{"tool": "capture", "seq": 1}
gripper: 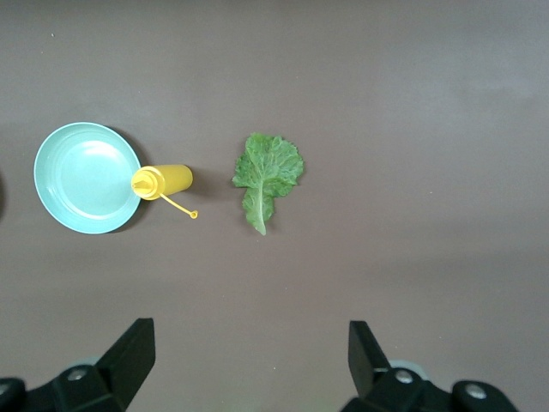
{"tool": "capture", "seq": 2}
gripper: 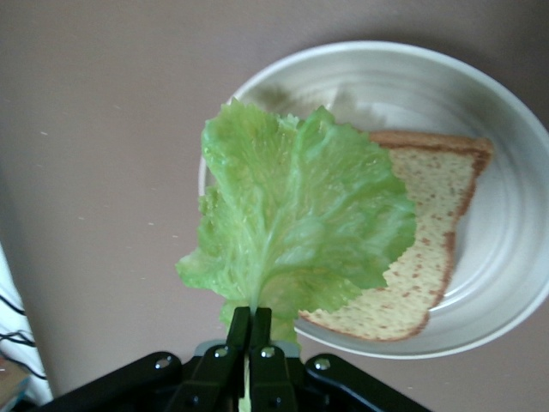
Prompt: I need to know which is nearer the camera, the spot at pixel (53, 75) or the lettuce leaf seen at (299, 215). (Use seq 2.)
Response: The lettuce leaf seen at (299, 215).

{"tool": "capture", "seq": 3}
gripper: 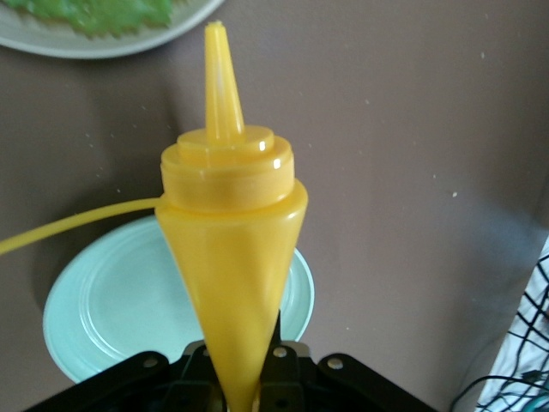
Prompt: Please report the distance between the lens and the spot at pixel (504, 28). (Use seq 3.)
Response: Around 9.9 inches.

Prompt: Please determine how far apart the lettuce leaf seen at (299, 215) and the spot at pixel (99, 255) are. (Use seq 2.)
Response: Around 12.5 inches.

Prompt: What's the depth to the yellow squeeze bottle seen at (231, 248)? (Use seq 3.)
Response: Around 4.0 inches.

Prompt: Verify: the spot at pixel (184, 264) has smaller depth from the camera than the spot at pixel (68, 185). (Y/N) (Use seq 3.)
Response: Y.

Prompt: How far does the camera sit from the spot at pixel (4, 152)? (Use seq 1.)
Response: Around 24.2 inches.

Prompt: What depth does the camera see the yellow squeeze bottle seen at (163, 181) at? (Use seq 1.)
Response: Around 18.6 inches.

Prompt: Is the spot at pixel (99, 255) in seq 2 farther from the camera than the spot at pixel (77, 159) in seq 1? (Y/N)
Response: N.

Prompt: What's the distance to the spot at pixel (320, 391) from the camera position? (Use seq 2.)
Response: Around 4.1 inches.

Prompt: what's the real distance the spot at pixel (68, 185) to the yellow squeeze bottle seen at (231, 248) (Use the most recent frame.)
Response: Around 6.4 inches.

